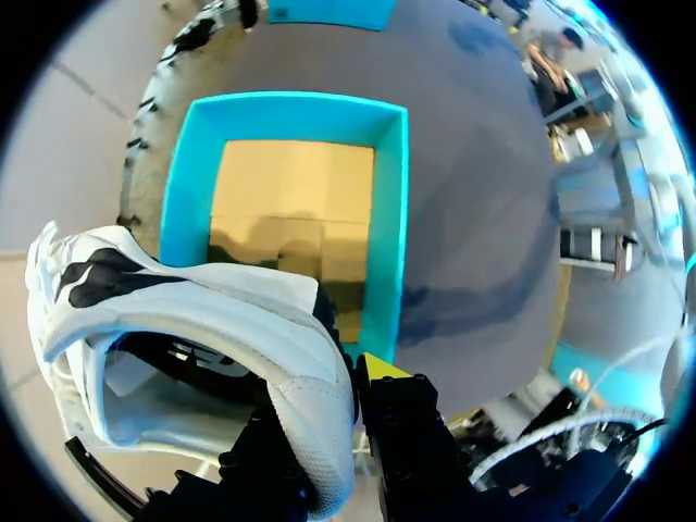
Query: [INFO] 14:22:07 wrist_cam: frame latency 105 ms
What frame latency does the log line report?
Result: 105 ms
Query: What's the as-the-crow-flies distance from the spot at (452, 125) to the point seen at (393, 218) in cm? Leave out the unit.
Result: 34
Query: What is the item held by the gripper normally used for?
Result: It is worn on the foot.
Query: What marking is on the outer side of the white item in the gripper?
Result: It has a black logo on its side.
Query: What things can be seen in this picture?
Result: A shoe, boxes, a gripper, a table and a person
